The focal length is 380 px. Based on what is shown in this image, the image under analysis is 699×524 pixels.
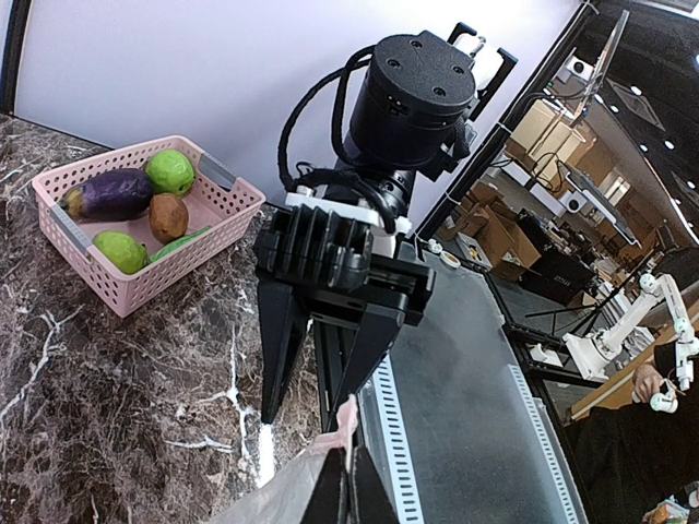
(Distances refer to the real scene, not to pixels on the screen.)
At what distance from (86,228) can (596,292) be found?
15.220 ft

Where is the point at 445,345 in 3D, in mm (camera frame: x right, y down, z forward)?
(195, 151, 667)

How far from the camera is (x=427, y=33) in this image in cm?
18.7

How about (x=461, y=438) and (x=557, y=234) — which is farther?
(x=557, y=234)

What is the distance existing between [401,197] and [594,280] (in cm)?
437.0

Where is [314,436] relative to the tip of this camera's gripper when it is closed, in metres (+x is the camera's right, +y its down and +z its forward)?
(-0.033, 0.148, 0.316)

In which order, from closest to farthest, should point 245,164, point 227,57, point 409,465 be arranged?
1. point 409,465
2. point 227,57
3. point 245,164

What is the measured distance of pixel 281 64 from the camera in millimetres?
604

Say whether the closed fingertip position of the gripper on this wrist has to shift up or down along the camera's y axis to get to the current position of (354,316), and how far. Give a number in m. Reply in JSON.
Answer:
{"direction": "up", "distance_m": 0.021}

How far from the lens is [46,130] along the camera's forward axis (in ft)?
1.732

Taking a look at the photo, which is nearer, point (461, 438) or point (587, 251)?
point (461, 438)

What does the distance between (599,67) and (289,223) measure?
78.6cm

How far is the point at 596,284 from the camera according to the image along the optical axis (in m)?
3.625

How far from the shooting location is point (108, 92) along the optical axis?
58.3cm

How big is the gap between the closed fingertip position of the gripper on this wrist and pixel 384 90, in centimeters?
16.1

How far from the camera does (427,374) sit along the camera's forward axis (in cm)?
58.3

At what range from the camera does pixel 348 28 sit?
1.881 ft

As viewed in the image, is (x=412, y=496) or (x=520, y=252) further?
(x=520, y=252)

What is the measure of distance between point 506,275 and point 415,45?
3493mm

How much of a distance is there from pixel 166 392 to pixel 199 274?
0.190 metres

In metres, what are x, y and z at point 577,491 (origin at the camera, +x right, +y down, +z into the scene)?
(0.459, 0.441, 0.531)

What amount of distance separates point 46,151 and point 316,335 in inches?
22.28

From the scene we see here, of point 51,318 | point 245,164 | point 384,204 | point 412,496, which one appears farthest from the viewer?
point 245,164

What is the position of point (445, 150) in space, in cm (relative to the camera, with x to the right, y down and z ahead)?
(7.5, -8.1, 25.3)

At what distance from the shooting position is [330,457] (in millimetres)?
83

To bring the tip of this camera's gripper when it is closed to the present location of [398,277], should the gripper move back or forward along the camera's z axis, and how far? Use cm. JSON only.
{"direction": "forward", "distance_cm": 10.5}

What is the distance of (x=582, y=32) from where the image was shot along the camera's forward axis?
0.555 m
